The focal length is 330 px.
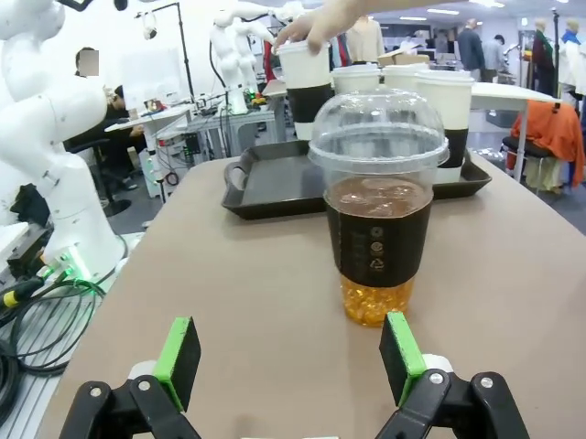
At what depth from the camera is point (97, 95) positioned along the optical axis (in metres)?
0.527

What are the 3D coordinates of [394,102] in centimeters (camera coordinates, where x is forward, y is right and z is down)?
(18.2, 5.9, -7.4)

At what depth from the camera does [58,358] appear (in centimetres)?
40.8

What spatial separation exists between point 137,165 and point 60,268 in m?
3.141

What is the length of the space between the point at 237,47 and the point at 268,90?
43.4cm

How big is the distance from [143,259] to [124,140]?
314.6 centimetres

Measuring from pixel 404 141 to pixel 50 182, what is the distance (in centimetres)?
59.2

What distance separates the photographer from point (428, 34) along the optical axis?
5.137 metres

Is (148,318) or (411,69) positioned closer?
(148,318)

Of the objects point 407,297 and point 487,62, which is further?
point 487,62

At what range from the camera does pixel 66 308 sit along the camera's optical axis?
52.5 centimetres

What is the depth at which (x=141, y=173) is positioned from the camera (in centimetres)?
340.8

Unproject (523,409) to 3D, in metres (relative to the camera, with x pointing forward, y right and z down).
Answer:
(0.162, 0.156, 0.123)

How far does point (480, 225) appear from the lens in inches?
14.47

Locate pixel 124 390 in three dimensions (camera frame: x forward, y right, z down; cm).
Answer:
(9.0, -5.6, 5.4)

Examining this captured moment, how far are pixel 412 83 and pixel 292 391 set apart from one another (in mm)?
491

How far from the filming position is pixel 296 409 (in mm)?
201

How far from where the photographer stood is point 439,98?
0.387 meters

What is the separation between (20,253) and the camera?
0.627m

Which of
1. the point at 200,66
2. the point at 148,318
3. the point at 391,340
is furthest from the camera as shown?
the point at 200,66

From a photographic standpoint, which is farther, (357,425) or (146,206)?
(146,206)

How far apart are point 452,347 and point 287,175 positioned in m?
0.410

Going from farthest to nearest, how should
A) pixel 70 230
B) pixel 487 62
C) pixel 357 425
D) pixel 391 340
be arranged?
1. pixel 487 62
2. pixel 70 230
3. pixel 357 425
4. pixel 391 340
